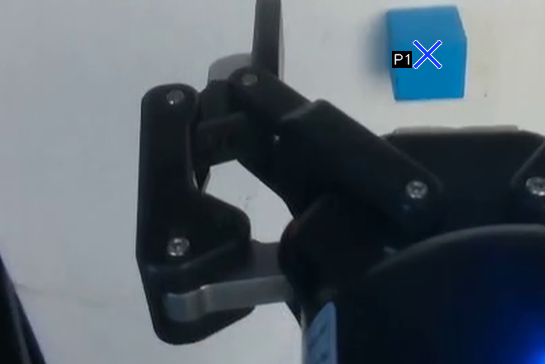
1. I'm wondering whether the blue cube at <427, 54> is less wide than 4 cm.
no
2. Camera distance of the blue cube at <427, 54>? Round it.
Roughly 56 cm.
